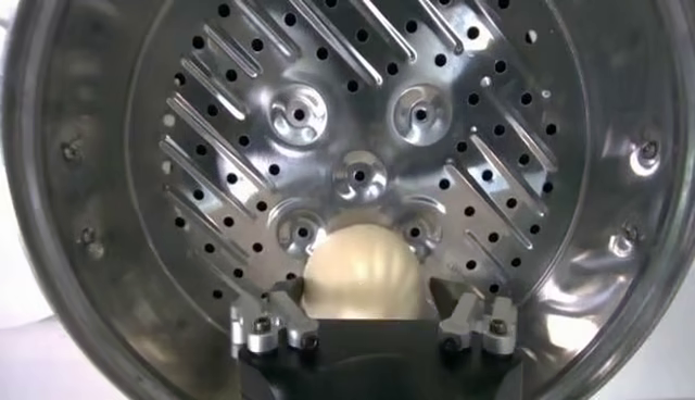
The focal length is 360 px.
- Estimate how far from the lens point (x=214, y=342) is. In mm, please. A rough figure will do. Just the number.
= 236
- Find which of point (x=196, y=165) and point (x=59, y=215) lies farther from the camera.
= point (x=196, y=165)
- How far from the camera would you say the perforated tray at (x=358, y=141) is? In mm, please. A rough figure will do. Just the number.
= 215
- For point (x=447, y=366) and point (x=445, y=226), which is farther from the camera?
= point (x=445, y=226)
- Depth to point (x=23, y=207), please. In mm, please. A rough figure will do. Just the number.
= 155
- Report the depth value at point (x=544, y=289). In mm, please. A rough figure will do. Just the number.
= 229
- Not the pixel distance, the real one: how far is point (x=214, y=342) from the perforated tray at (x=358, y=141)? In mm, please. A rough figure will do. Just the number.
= 163
